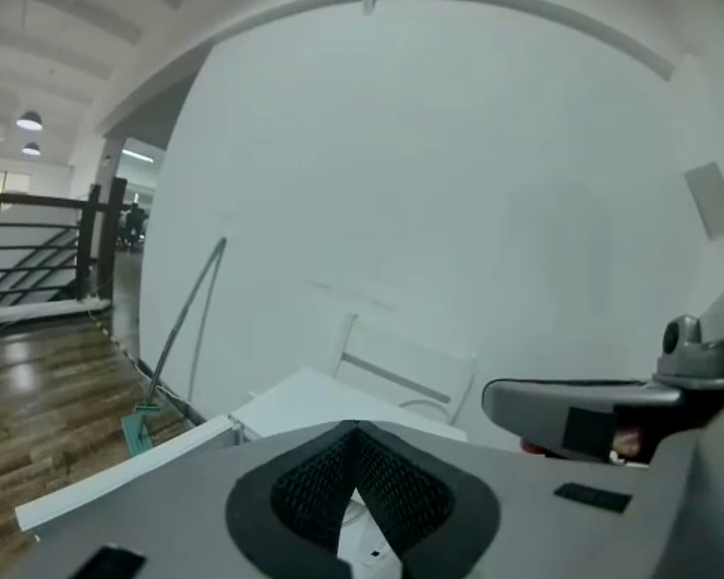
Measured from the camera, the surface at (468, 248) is 52cm away.
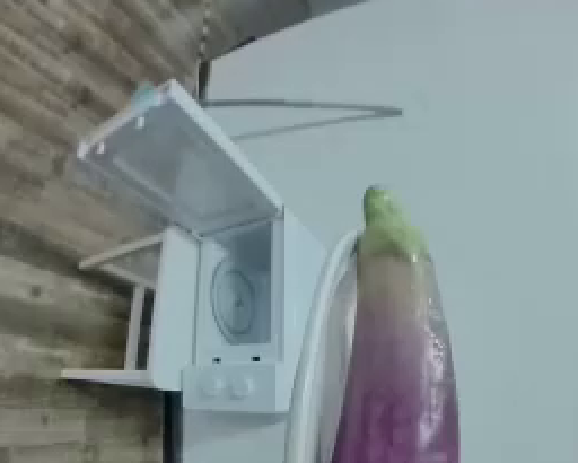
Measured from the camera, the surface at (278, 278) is 69cm away.
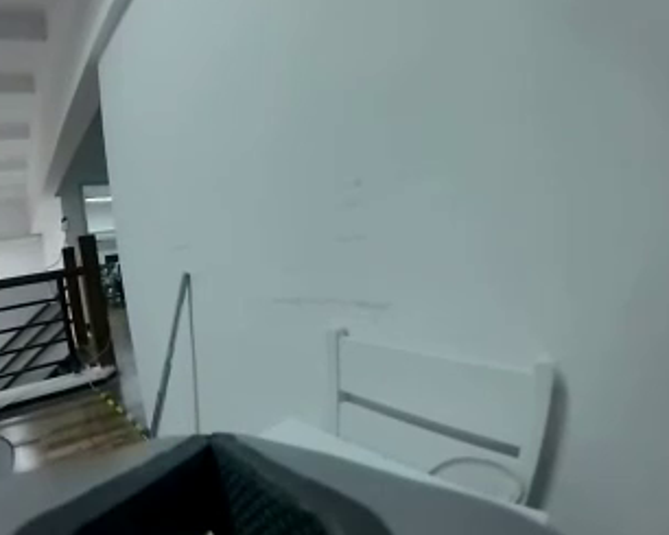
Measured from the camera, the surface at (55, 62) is 172cm away.
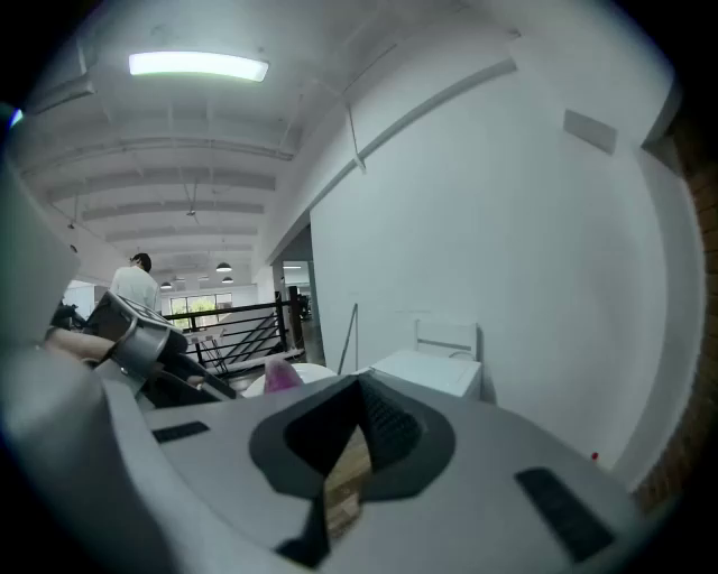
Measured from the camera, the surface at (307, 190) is 182cm away.
